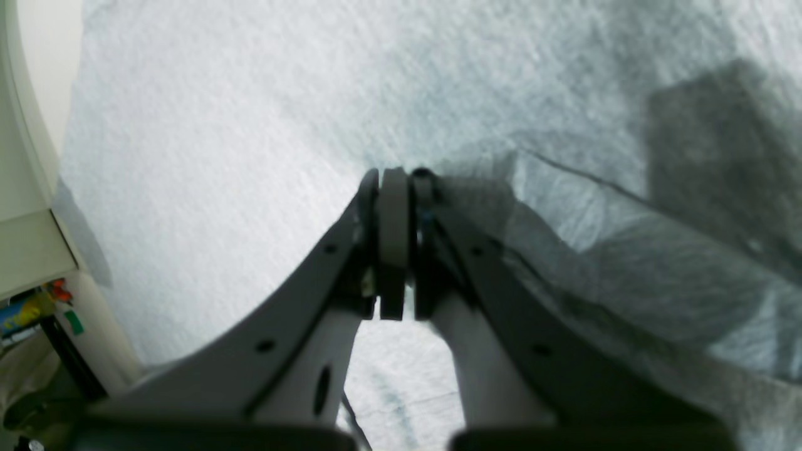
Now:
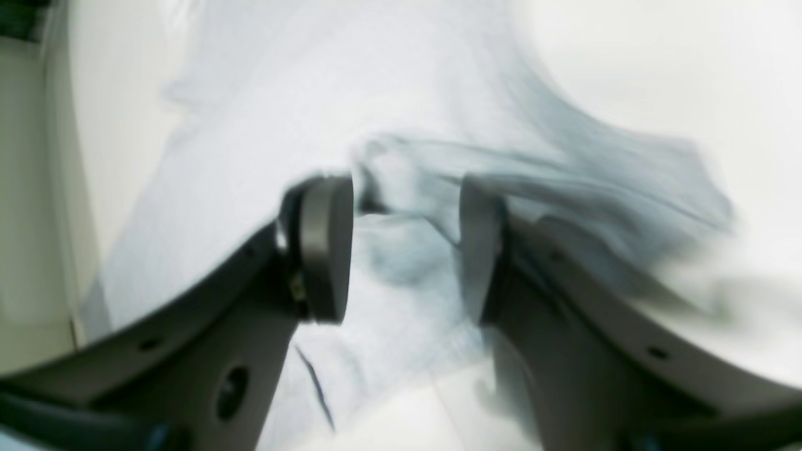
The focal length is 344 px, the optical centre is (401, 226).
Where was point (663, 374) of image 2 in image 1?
on the gripper
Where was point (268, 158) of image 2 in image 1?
[249, 112]
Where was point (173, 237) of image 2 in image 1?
[135, 179]
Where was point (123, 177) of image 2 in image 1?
[49, 75]
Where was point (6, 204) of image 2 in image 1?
out of view
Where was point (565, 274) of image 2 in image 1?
on the gripper
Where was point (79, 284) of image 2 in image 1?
[42, 193]
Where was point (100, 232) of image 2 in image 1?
[44, 140]
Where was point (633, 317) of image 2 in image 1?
on the gripper
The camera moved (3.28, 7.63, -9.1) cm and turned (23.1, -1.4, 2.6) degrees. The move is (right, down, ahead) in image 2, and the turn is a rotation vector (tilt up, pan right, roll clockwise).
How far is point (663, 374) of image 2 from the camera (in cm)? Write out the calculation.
Match in image 1: it moves with the camera, so can't triangulate
Estimated depth: about 4.7 cm
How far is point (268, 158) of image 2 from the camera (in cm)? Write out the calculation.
Match in image 1: (249, 112)
Lens distortion: small
With the camera's turn undone = (249, 112) rotated by (-23.1, 1.4, -2.6) degrees = (264, 261)
Shift in y = 261 - 158 = 103 px
Pixels from centre = 261 - 226 = 35 px
Depth = (focal length * move down - pixels from centre * move ahead) / shift = (344 * 7.63 - 35 * (-9.1)) / 103 = (2624.72 - (-318.5)) / 103 = 2943.22 / 103 = 28.6 cm
